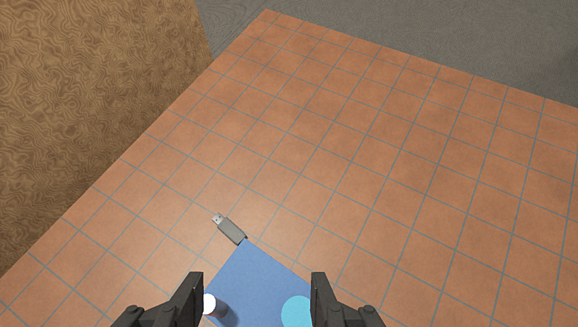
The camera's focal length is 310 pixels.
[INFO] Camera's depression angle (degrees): 60
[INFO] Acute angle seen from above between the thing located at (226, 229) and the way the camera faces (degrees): 44
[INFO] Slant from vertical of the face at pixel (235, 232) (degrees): 89
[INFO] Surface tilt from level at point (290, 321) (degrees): 0
